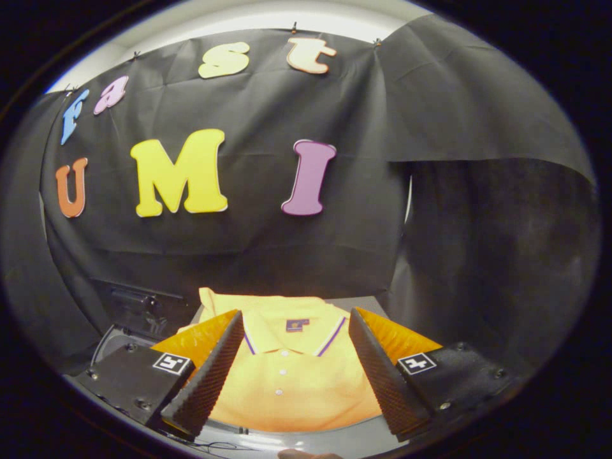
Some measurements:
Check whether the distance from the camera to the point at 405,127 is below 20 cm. no
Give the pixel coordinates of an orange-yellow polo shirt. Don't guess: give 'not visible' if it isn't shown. 285,373
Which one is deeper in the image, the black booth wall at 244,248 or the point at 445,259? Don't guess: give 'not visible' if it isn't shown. the black booth wall at 244,248
